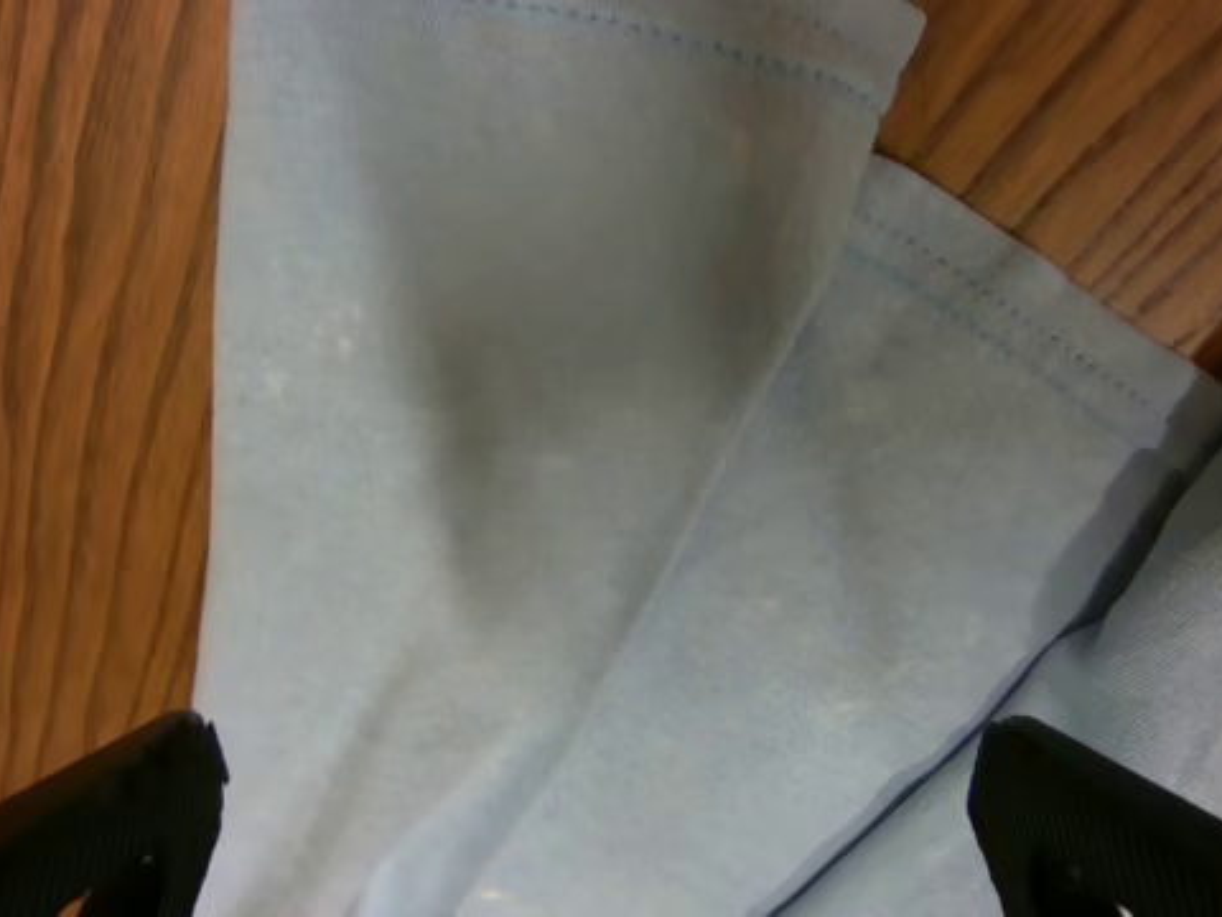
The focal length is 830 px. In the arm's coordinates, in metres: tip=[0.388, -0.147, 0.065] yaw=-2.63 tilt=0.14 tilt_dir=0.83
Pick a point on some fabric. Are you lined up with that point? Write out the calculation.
Fabric: pixel (701, 454)
Spot straight below the gripper: (647, 474)
Gap right in the image ≈ 0.010 m
Gap up in the image ≈ 0.005 m
Image right, in the arm's axes = (cos(yaw), sin(yaw)) = (cos(-2.63), sin(-2.63)) = (-0.872, -0.490)
Image up, in the arm's axes = (-sin(yaw), cos(yaw)) = (0.490, -0.872)
Move = gap right × image right + gap up × image up = 0.010 × (-0.872, -0.490) + 0.005 × (0.490, -0.872) = (-0.006, -0.009) m
Goal = tip + move = (0.388, -0.147) + (-0.006, -0.009) = (0.382, -0.156) m
Distance to move = √((-0.006)² + (-0.009)²) = 0.011 m
Lined up (within 0.02 m)? 0.011 < 0.02, so yes
